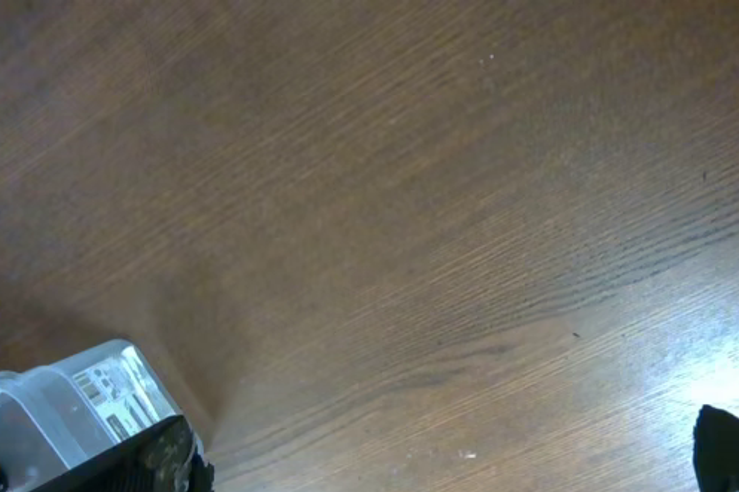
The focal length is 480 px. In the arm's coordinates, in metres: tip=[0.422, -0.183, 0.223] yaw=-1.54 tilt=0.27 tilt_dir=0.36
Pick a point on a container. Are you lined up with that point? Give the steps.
Container: at (45, 416)
Where the gripper would land: (458, 260)
Error right in the picture: about -0.227 m
Error up in the picture: about -0.080 m
Picture right, in the arm's axes = (cos(yaw), sin(yaw)) = (cos(-1.54), sin(-1.54)) = (0.031, -1.000)
Picture up, in the arm's axes = (-sin(yaw), cos(yaw)) = (1.000, 0.031)
Move = error right * picture right + error up * picture up = -0.227 * (0.031, -1.000) + (-0.080) * (1.000, 0.031) = (-0.087, 0.225) m
Goal = tip + move = (0.422, -0.183) + (-0.087, 0.225) = (0.335, 0.042) m
Distance to move = sqrt((-0.087)^2 + 0.225^2) = 0.241 m
Lined up (within 0.02 m)? 0.241 >= 0.02, so no
